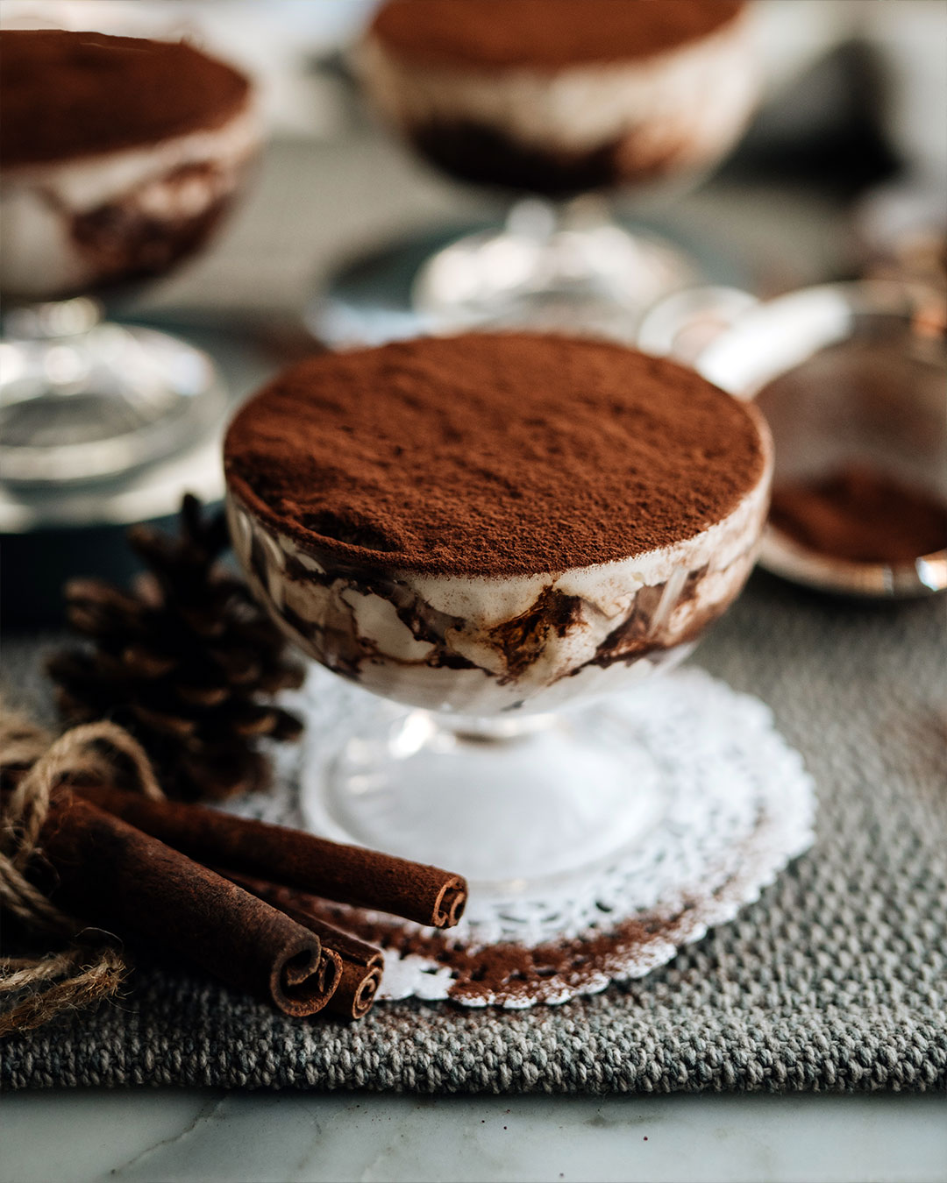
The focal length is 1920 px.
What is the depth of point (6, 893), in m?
0.342
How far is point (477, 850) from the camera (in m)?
0.378
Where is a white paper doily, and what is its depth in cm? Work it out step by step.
Pixel: (618, 896)
Opposite edges: (334, 919), (812, 791)
Apparent size = sqrt((812 - 334)^2 + (919 - 791)^2) = 495 px
True size: about 9.6 cm
Distance = focal length * true size / apparent size = 1920 * 9.6 / 495 = 37.2 cm
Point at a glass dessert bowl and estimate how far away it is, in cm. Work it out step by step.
Pixel: (494, 580)
Opposite edges: (471, 878), (514, 334)
Apparent size = sqrt((514 - 471)^2 + (878 - 334)^2) = 546 px
True size: about 9.8 cm
Distance = focal length * true size / apparent size = 1920 * 9.8 / 546 = 34.5 cm
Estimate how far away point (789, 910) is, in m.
0.366
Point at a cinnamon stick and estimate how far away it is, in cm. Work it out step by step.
Pixel: (293, 859)
Opposite edges: (76, 788), (463, 909)
Apparent size = sqrt((463 - 76)^2 + (909 - 788)^2) = 405 px
True size: about 7.3 cm
Distance = focal length * true size / apparent size = 1920 * 7.3 / 405 = 34.6 cm
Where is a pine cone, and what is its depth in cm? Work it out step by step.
Pixel: (180, 662)
Opposite edges: (131, 530), (234, 793)
Apparent size = sqrt((234 - 131)^2 + (793 - 530)^2) = 282 px
True size: about 5.7 cm
Distance = focal length * true size / apparent size = 1920 * 5.7 / 282 = 38.8 cm
